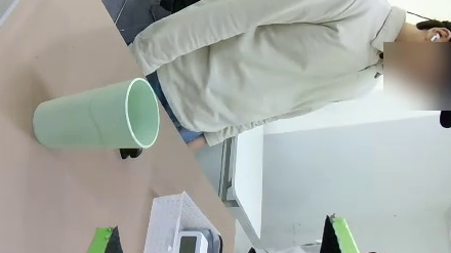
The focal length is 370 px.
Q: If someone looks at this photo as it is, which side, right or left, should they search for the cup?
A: left
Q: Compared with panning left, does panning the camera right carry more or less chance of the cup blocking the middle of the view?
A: less
